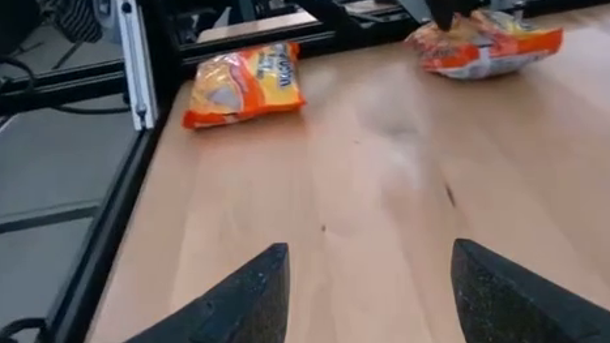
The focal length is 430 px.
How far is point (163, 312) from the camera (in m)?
0.241
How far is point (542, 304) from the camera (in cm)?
7.2
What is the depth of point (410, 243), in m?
0.254
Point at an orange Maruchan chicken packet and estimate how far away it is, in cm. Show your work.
Pixel: (246, 88)
Endpoints: (191, 95), (294, 75)
Span in pixels = √((294 − 191)² + (95 − 75)²) = 105 px
Physical span ≈ 10.0 cm
Distance from the camera = focal length × physical span ÷ span in pixels = 430 × 10.0 ÷ 105 = 41.0 cm
